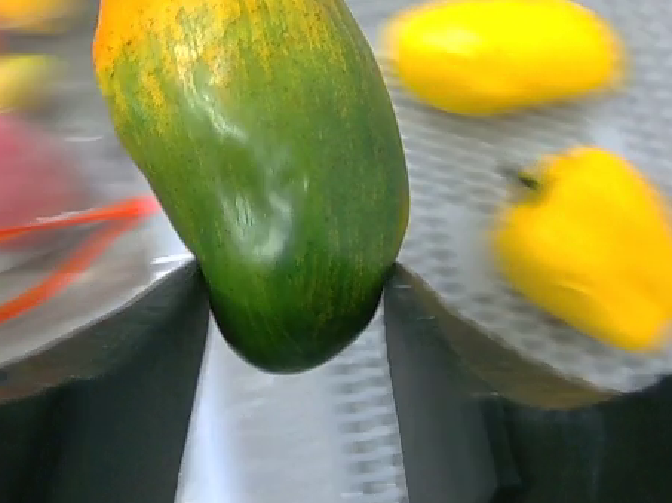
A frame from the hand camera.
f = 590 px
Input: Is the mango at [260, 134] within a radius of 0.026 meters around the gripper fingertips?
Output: no
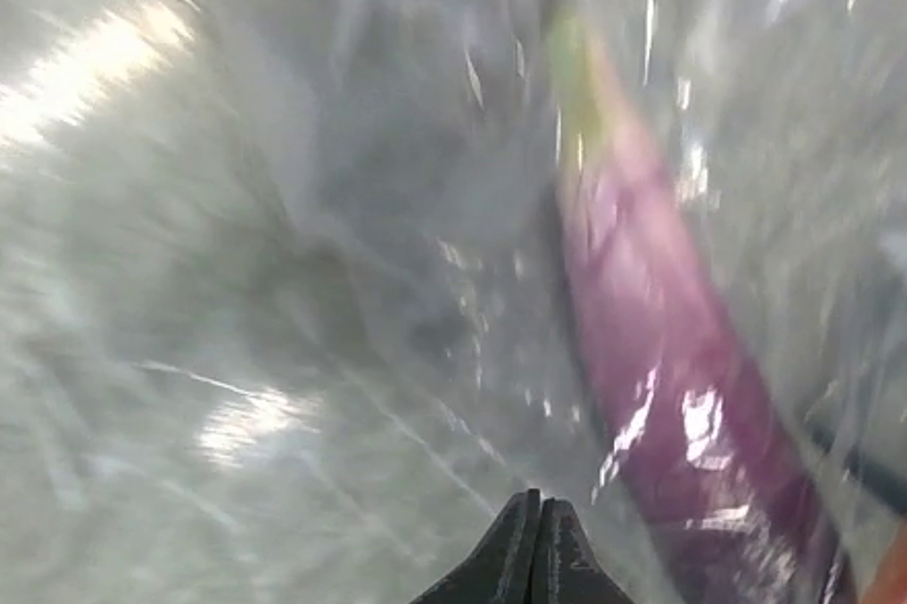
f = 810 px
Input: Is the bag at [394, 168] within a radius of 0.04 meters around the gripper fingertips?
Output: no
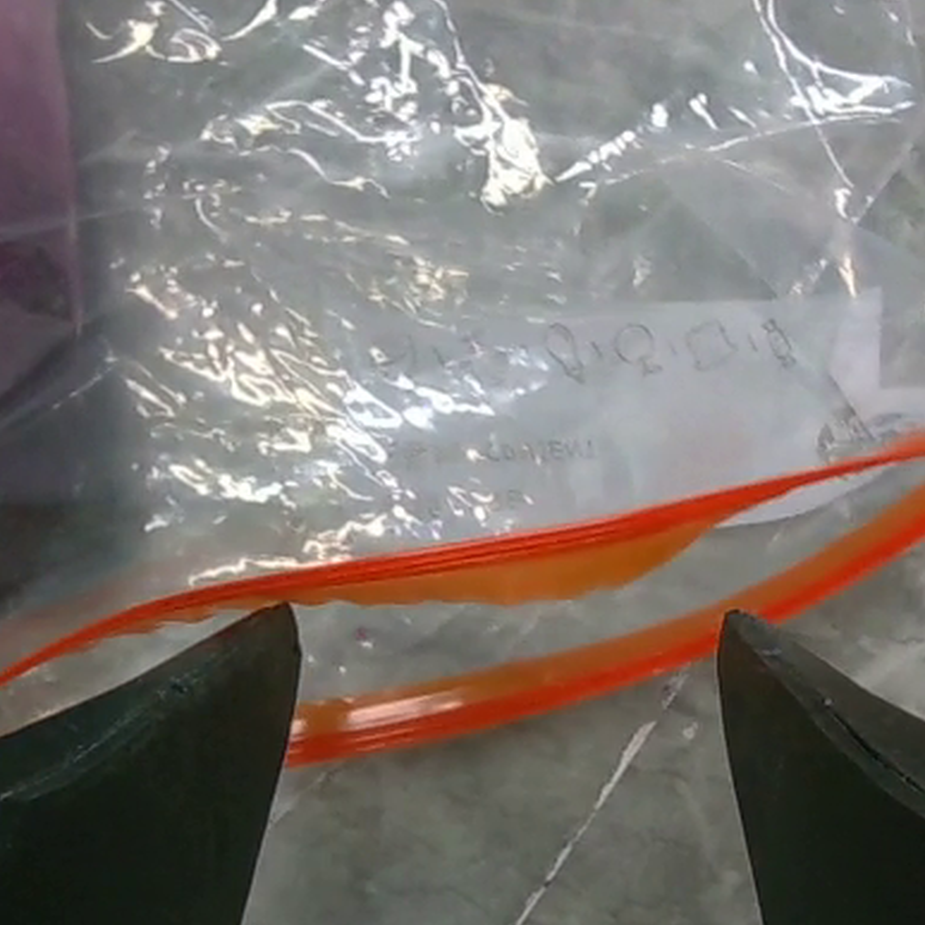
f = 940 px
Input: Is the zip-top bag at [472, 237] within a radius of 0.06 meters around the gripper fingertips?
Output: no
